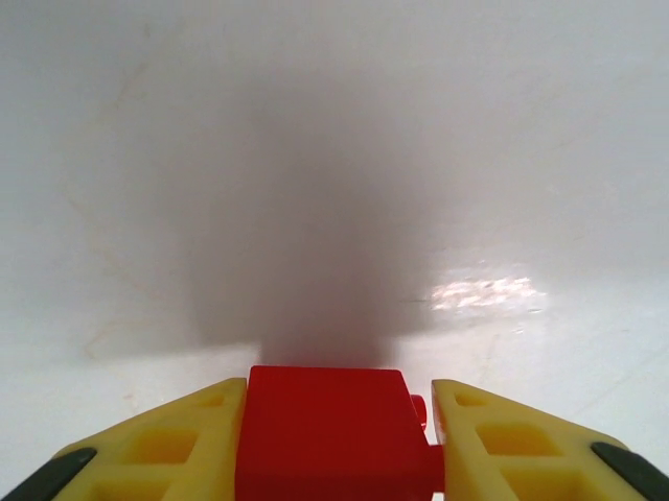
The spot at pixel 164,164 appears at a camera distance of 0.094 metres.
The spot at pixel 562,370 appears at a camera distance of 0.120 metres.
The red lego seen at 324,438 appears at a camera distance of 0.083 metres.
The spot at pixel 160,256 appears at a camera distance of 0.102 metres.
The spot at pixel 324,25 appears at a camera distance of 0.087 metres.
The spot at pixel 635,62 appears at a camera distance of 0.093 metres.
